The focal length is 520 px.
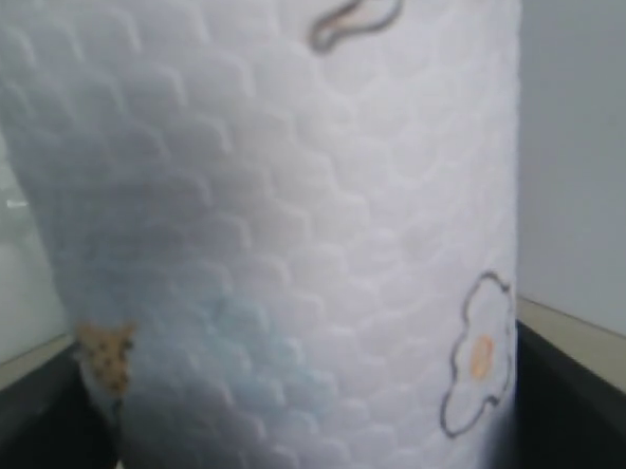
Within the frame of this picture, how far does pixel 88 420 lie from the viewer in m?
0.08

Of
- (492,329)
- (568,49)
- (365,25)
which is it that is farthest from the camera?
(568,49)

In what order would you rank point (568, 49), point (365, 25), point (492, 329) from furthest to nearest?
point (568, 49) → point (492, 329) → point (365, 25)

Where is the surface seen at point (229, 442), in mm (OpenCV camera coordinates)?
(-10, 25, 65)

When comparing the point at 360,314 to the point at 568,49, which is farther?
the point at 568,49

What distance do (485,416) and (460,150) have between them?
0.04 m

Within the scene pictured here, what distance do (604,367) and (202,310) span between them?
493 millimetres

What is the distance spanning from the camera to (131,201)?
2.29 inches

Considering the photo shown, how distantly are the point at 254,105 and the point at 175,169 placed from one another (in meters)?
0.01

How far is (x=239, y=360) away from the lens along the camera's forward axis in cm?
6.1

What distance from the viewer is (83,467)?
80 millimetres

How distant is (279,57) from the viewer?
0.05 m

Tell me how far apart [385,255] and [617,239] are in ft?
1.53

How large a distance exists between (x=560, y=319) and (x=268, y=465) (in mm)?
531

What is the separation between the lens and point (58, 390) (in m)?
0.07

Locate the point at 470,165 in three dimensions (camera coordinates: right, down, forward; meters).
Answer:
(0.019, -0.008, 0.063)

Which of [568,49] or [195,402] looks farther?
[568,49]

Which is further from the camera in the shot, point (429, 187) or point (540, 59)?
point (540, 59)

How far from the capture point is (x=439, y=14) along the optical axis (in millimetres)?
55

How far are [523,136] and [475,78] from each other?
1.514 ft

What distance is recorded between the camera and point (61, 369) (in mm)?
79

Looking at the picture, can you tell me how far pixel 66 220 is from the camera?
0.204ft

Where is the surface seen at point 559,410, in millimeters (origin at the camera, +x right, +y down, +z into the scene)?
(36, 26, 78)
